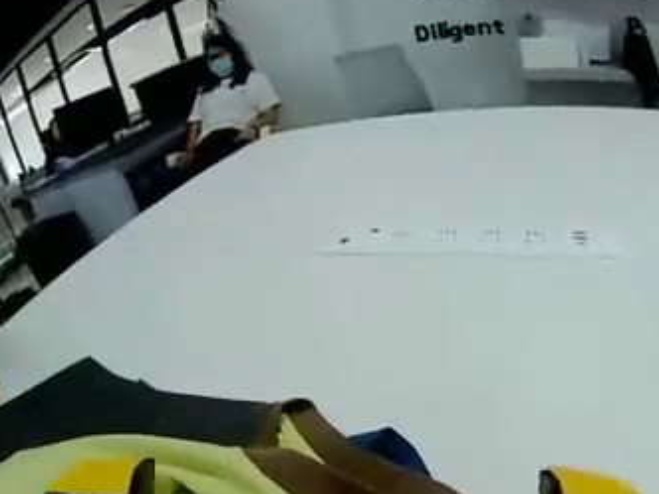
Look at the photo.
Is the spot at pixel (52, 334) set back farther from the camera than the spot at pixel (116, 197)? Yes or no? No
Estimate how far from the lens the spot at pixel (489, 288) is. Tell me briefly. It's about 11.9 inches away.
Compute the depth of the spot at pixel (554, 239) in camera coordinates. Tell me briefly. 13.3 inches, roughly.
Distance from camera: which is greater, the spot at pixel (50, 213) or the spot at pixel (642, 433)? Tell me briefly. the spot at pixel (50, 213)
